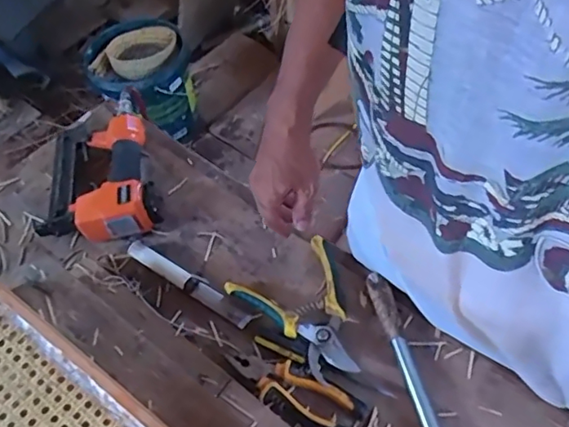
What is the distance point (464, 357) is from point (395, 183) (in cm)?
34.8

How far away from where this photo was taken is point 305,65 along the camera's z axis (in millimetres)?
554

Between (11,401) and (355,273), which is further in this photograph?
(355,273)

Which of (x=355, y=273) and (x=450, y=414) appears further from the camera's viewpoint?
(x=355, y=273)

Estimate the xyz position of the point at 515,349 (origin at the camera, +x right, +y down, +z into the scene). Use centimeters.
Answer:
(18.1, 10.6, 43.4)

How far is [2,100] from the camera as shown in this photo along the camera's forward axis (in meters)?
2.218

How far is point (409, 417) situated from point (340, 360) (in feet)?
0.317

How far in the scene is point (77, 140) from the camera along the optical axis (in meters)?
0.843

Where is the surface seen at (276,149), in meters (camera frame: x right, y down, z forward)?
(-0.009, -0.068, 0.595)

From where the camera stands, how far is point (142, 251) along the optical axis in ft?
2.372

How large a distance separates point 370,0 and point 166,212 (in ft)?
1.687

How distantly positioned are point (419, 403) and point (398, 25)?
44.2cm

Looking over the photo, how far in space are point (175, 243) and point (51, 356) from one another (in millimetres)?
237

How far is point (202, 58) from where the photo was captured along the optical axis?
90.21 inches

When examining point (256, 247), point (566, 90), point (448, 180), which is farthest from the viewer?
point (256, 247)

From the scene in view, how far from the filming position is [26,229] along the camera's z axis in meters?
0.773

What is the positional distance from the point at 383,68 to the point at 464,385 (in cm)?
44.2

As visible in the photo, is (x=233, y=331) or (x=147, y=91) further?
(x=147, y=91)

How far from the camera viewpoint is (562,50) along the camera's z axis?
0.697 feet

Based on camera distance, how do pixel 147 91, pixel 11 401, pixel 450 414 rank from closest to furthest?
pixel 11 401
pixel 450 414
pixel 147 91

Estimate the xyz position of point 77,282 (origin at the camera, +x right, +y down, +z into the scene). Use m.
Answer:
(-0.233, 0.078, 0.620)

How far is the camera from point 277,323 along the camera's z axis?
65.8 centimetres

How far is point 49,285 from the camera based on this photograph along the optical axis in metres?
0.631
